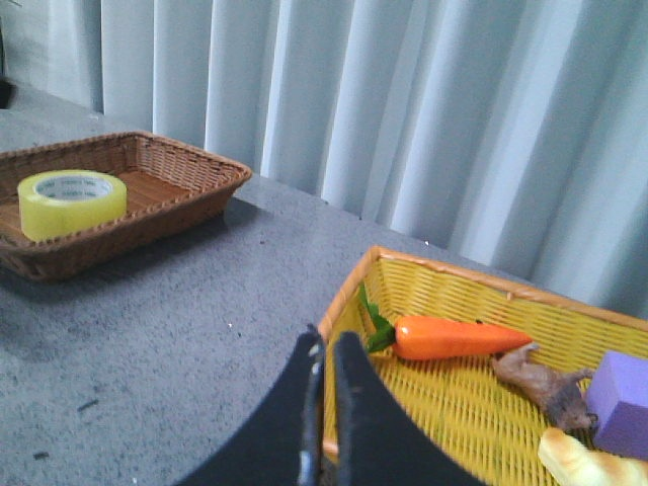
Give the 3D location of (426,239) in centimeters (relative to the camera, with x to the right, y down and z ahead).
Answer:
(15.4, 1.1, 77.3)

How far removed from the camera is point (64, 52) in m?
1.05

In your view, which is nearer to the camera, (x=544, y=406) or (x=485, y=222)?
(x=544, y=406)

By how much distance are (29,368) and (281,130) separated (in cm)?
53.8

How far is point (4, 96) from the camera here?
105.4 cm

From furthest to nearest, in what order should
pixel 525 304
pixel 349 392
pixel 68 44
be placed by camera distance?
pixel 68 44 → pixel 525 304 → pixel 349 392

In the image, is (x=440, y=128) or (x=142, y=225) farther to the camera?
(x=440, y=128)

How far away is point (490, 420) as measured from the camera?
423 mm

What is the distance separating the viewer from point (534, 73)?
24.50 inches

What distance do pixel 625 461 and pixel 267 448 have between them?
1.271 feet

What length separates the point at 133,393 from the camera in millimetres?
397

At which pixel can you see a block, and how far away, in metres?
(620, 402), 0.388 metres

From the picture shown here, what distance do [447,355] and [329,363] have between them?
6.17 inches

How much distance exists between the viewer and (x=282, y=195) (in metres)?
0.81

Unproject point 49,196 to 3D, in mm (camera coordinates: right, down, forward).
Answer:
(-319, -41, 572)

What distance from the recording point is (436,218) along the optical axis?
2.493 ft

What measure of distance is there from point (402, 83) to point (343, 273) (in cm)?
31.0

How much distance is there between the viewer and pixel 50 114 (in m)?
0.99
